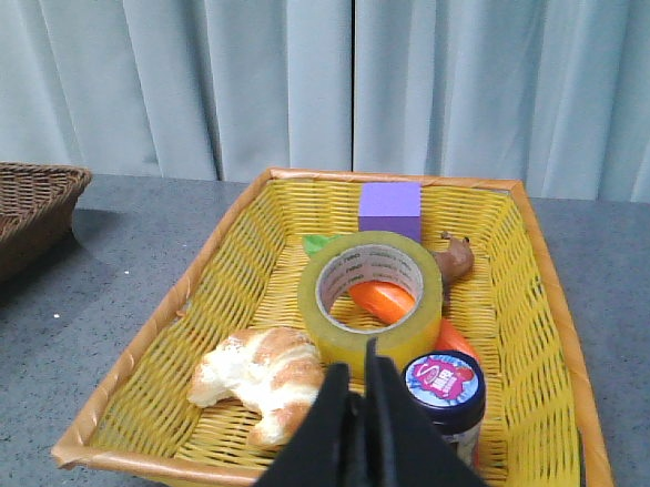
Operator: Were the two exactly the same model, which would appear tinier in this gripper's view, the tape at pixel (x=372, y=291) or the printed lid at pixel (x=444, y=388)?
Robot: the tape
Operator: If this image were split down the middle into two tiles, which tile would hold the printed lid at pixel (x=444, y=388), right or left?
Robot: right
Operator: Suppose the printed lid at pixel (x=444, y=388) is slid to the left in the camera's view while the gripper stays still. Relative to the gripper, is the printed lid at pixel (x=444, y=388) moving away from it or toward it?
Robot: toward it
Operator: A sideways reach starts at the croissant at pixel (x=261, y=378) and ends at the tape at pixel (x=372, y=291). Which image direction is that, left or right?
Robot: right
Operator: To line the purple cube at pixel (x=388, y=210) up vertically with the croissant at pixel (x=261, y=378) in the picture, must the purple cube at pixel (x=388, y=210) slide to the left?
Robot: yes
